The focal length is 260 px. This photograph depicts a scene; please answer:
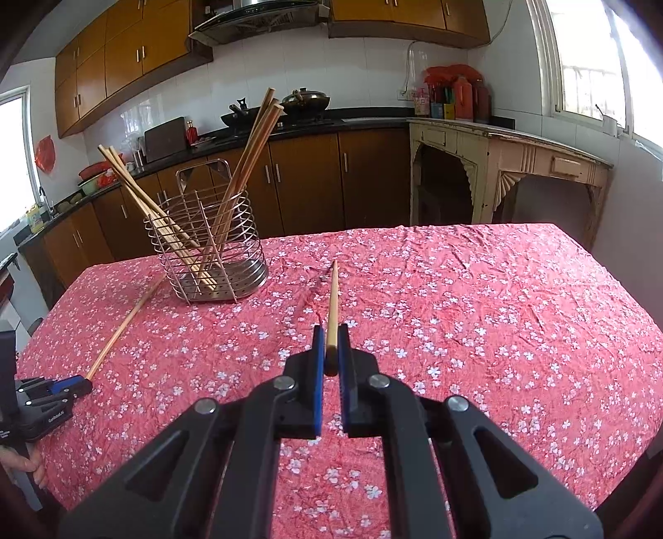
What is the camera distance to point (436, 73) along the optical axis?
131.8 centimetres

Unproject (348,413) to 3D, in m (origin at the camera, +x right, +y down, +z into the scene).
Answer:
(0.005, 0.044, 0.069)

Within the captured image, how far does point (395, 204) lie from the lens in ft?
4.823

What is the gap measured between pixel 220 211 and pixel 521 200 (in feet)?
5.748

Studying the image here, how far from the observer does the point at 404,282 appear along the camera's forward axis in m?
0.315

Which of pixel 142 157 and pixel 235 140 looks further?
pixel 142 157

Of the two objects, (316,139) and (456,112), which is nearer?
(316,139)

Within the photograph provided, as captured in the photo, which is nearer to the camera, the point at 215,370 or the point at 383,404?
the point at 383,404

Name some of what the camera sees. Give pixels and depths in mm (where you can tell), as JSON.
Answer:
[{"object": "pale side table", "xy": [509, 165], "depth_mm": 562}, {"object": "holder", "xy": [206, 245]}]

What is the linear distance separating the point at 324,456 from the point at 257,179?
1.412 metres

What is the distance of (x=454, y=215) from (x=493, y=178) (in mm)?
441

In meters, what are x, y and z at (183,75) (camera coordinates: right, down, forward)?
(-1.152, -1.532, 1.298)

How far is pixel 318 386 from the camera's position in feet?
0.264

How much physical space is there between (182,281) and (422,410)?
37.3cm

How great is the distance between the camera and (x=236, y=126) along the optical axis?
1.337m

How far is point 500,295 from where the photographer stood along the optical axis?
273 millimetres

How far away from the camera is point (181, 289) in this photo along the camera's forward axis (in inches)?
11.75

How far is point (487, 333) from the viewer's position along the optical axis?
8.96 inches
